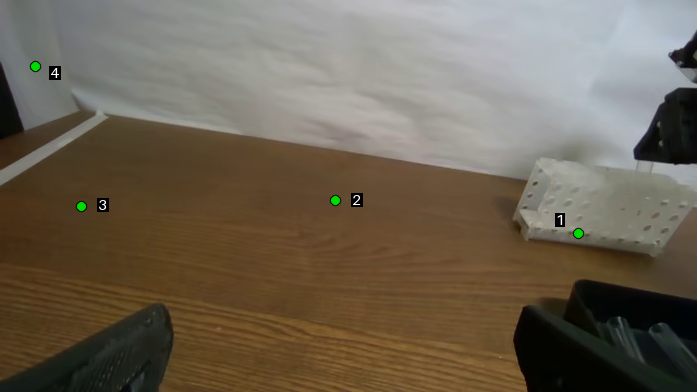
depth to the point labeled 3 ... 0.41 metres.
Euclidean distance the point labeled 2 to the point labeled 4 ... 0.58 metres.
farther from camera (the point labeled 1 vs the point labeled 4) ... The point labeled 4.
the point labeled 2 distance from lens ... 0.48 metres.
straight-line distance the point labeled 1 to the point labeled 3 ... 0.61 metres.
